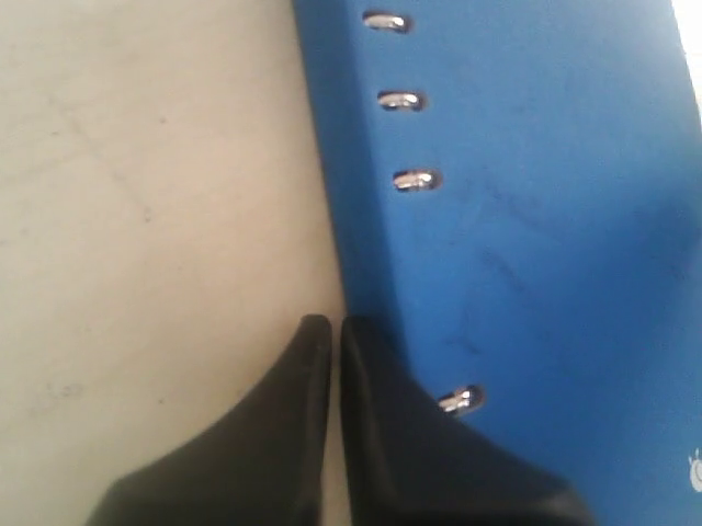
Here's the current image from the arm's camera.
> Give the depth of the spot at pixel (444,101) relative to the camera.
approx. 5.3 inches
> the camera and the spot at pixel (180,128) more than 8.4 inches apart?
no
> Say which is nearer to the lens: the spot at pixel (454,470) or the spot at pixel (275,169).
the spot at pixel (454,470)
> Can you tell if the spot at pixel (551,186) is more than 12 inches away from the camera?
no
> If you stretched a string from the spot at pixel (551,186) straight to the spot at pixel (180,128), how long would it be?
approx. 3.8 inches
